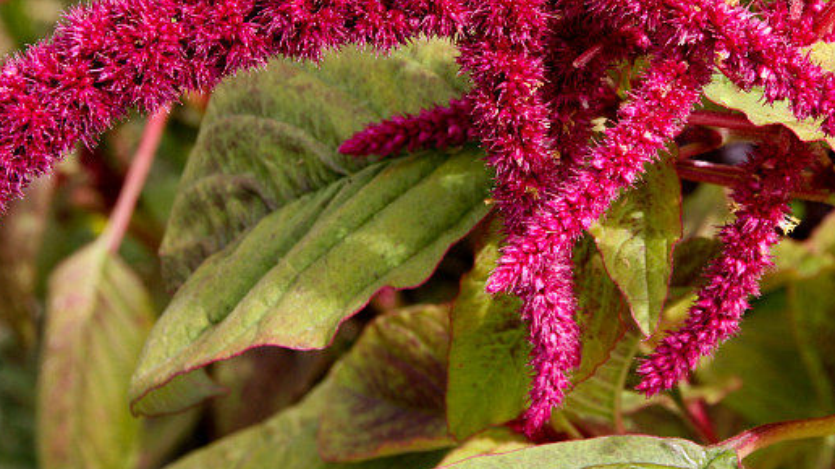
camera to the magenta flower spike @ (x=729, y=269) distance pls
[mm]
=> 436 mm
Which is nearer to us in this shot, the point at (x=105, y=353) or the point at (x=39, y=102)?
=> the point at (x=39, y=102)
Can you tell how far the point at (x=212, y=209) is from the camera? [mm]
=> 545 mm
Tell me the distance from the viewpoint to the green leaf with red veins @ (x=319, y=264). [mm]
=> 491 mm
